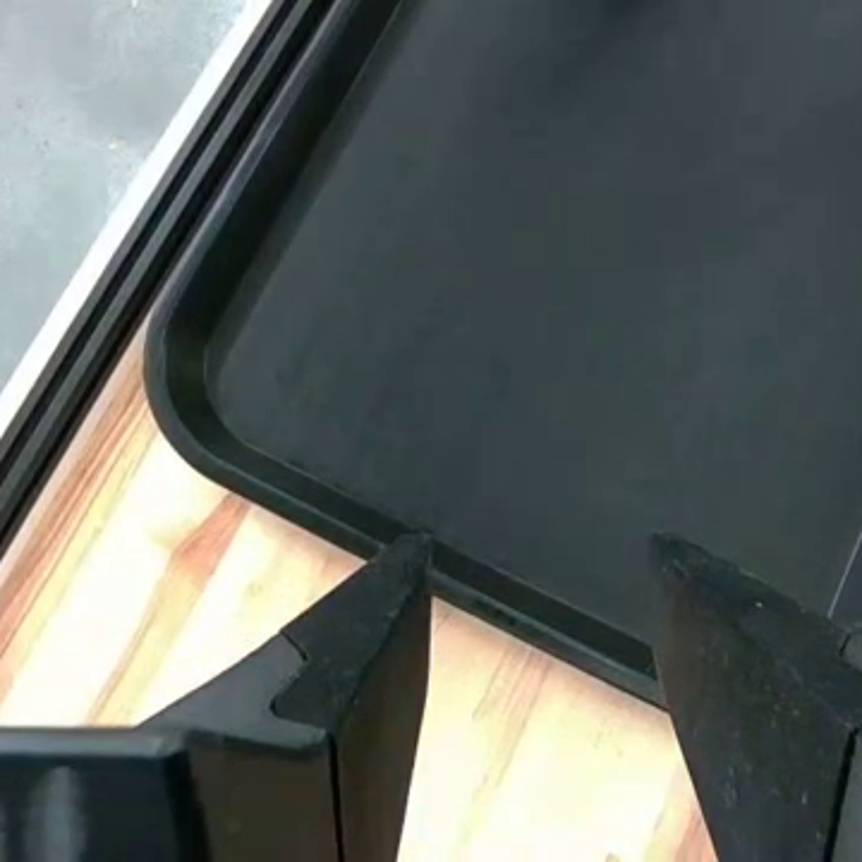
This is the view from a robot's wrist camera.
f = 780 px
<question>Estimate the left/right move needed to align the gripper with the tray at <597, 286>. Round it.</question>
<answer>0.05 meters to the right or so.</answer>
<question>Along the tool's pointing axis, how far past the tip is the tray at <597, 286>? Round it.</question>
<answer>0.28 meters forward.</answer>
